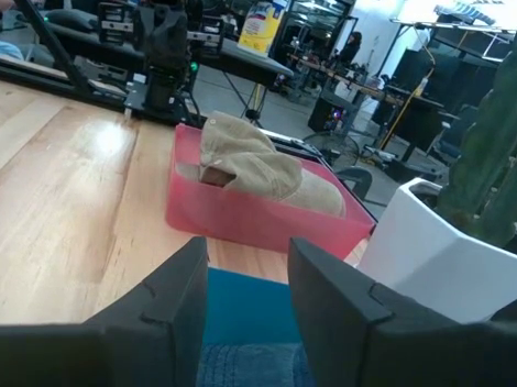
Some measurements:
The fingertips would draw even with the tan hat at pixel (259, 162) after a forward move of 30.5 centimeters.
The TCP must translate sideways to align with the tan hat at pixel (259, 162), by 3.6 centimeters to the right.
